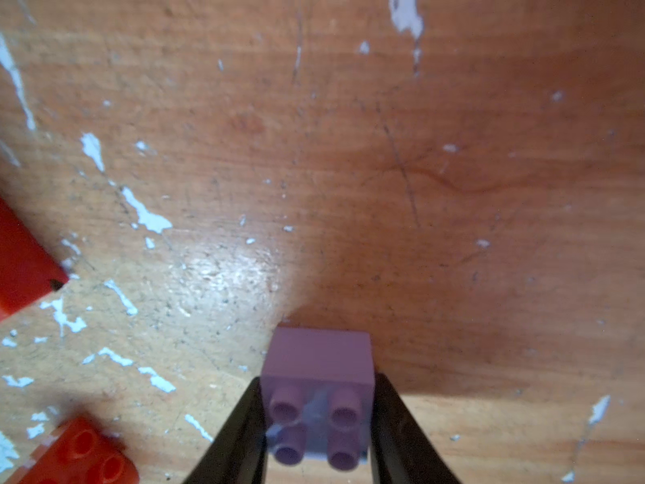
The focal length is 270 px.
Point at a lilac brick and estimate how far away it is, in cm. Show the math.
Position in the image: (317, 378)
Edge pixels: (262, 395), (372, 402)
Size in the image = sqrt((372 - 262)^2 + (402 - 395)^2) = 110 px
Physical size ≈ 3.2 cm
Distance from the camera = focal length * physical size / size in the image = 270 * 3.2 / 110 = 7.9 cm
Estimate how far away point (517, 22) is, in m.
0.060
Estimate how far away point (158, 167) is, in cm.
7.8
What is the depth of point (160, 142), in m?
0.076
